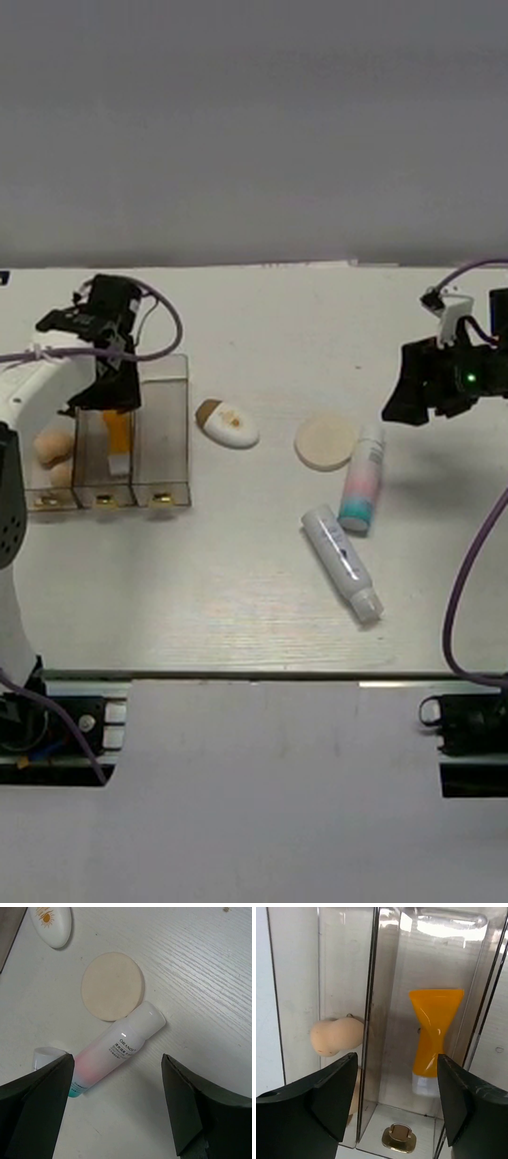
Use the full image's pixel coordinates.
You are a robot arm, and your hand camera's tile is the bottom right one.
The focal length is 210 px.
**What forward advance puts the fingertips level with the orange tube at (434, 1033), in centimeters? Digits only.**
2.8

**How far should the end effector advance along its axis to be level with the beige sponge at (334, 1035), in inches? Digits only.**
1.6

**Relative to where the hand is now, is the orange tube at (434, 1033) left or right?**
right

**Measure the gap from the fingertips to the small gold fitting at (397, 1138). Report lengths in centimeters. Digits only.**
11.8

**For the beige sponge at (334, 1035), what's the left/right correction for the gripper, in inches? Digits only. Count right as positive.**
-2.4

